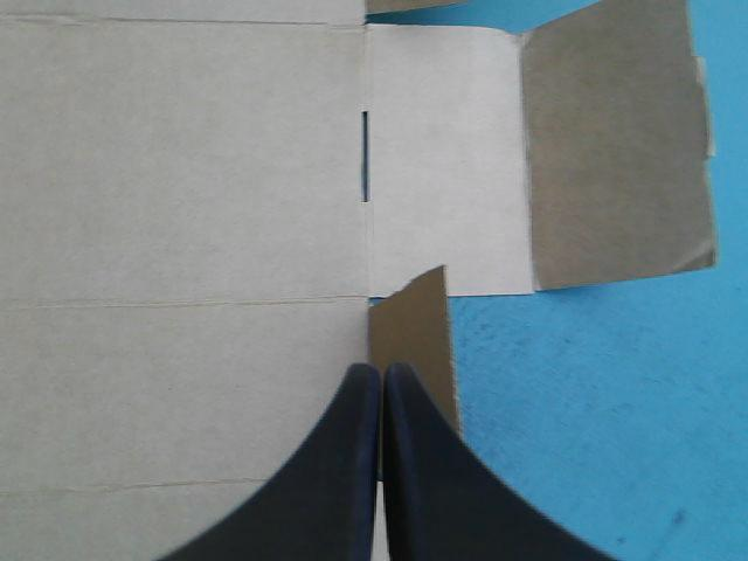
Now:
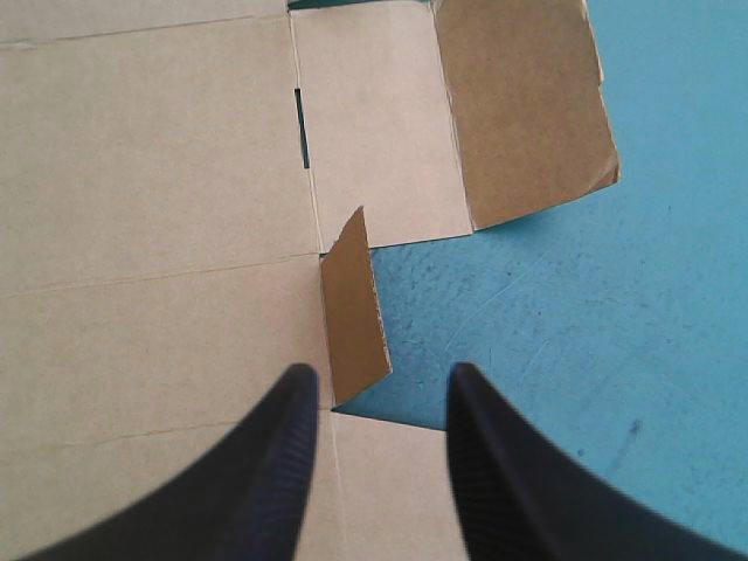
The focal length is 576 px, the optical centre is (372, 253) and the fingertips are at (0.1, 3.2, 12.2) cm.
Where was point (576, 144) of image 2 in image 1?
[669, 218]
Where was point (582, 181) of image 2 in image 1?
[670, 259]
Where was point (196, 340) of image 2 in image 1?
[227, 382]
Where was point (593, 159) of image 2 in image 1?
[686, 237]
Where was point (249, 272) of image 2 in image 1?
[291, 311]
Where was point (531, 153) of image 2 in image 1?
[614, 219]
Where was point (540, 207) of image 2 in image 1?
[617, 278]
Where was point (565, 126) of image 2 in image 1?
[658, 197]
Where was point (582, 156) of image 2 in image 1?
[674, 231]
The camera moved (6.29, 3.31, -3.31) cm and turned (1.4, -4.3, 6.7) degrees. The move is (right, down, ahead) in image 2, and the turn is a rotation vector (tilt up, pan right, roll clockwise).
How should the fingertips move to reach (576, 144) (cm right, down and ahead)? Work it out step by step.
Same point in image 1: (669, 218)
Lens distortion: small
Without the rotation = (669, 218) rotated by (-1.4, 4.3, -6.7) degrees = (720, 192)
Parallax in x = 720 - 576 = 144 px
Pixels from centre = 720 - 372 = 348 px
Depth = (focal length * move right - pixels from centre * move ahead) / parallax = (576 * 6.29 - 348 * (-3.31)) / 144 = (3623.04 - (-1151.88)) / 144 = 4774.92 / 144 = 33.2 cm
Right of the camera = (x - centre x) * depth / focal length = (576 - 372) * 33.2 / 576 = 11.8 cm
Down from the camera = (y - centre y) * depth / focal length = (144 - 253) * 33.2 / 576 = -6.3 cm
From the fingertips = (right, down, depth) - fingertips = (11.8, -6.3, 33.2) - (0.1, 3.2, 12.2) = (11.7, -9.5, 21.0) cm
Would the fingertips close on that exact spot? no
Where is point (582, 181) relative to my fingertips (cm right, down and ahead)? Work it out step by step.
Same point in image 1: (670, 259)
Lens distortion: small
Without the rotation = (670, 259) rotated by (-1.4, 4.3, -6.7) degrees = (726, 235)
Parallax in x = 726 - 582 = 144 px
Pixels from centre = 726 - 372 = 354 px
Depth = (focal length * move right - pixels from centre * move ahead) / parallax = (576 * 6.29 - 354 * (-3.31)) / 144 = (3623.04 - (-1171.74)) / 144 = 4794.78 / 144 = 33.3 cm
Right of the camera ≈ 12.0 cm
Down from the camera ≈ -4.1 cm
From the fingertips = (right, down, depth) - fingertips = (12.0, -4.1, 33.3) - (0.1, 3.2, 12.2) = (11.9, -7.3, 21.1) cm
Would the fingertips close on that exact spot? no
